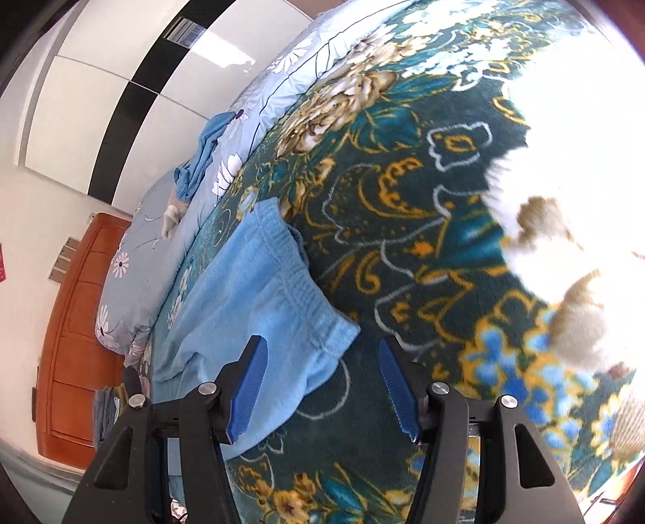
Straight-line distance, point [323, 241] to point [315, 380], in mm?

around 112 mm

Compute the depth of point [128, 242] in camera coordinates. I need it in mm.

around 1076 mm

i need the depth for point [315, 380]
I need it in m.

around 0.160 m

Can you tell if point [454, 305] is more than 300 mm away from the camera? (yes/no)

no

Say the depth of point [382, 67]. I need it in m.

around 0.238 m

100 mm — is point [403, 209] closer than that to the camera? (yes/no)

no

